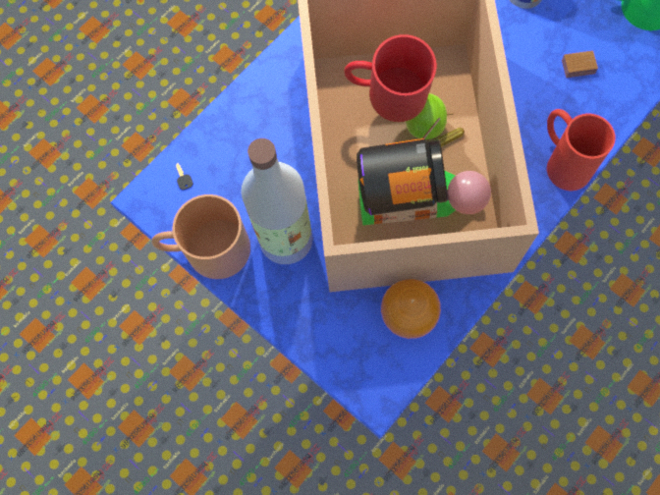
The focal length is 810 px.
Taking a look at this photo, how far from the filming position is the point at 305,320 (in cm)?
112.0

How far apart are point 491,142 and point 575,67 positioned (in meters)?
0.20

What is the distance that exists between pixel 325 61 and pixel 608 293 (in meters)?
0.96

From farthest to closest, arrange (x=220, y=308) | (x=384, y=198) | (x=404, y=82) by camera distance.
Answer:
1. (x=220, y=308)
2. (x=404, y=82)
3. (x=384, y=198)

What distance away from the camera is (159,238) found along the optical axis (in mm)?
1078

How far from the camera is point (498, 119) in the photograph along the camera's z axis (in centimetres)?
106.7

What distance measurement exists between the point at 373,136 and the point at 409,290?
26.6 cm

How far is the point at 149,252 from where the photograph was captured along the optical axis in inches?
75.11

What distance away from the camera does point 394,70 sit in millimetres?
1142

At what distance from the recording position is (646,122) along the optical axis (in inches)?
77.37

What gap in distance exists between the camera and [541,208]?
115.7 centimetres

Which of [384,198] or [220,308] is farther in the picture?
[220,308]

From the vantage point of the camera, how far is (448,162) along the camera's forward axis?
1181mm

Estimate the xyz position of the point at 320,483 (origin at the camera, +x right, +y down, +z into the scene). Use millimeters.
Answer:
(-20, 506, 1735)

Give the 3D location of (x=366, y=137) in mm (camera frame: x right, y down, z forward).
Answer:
(55, -162, 1197)

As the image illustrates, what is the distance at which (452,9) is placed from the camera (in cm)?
114.7

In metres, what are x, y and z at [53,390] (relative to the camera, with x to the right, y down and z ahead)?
(-0.613, 0.317, 1.818)

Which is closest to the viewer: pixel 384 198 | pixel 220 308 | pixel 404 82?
pixel 384 198

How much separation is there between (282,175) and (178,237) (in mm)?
221

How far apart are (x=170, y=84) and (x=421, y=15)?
1036 millimetres

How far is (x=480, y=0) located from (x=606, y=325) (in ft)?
3.21
